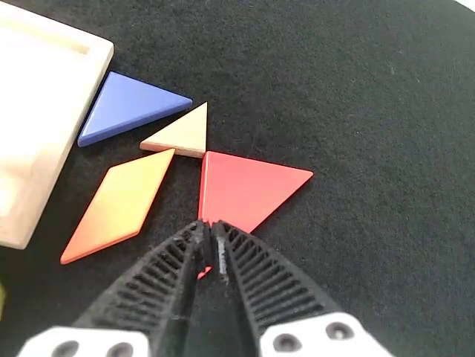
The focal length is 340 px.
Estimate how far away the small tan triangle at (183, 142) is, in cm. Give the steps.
Physical size ≈ 2.1 cm
Edge pixels: (171, 122), (192, 156)
Apparent size = √((192 − 171)² + (156 − 122)²) = 40 px
Depth = focal length × physical size ÷ apparent size = 340 × 2.1 ÷ 40 = 17.9 cm
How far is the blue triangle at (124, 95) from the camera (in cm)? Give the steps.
Physical size ≈ 3.2 cm
Edge pixels: (116, 73), (136, 127)
Apparent size = √((136 − 116)² + (127 − 73)²) = 58 px
Depth = focal length × physical size ÷ apparent size = 340 × 3.2 ÷ 58 = 18.8 cm
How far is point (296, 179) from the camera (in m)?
0.19
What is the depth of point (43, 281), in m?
0.14
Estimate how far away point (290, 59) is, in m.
0.24
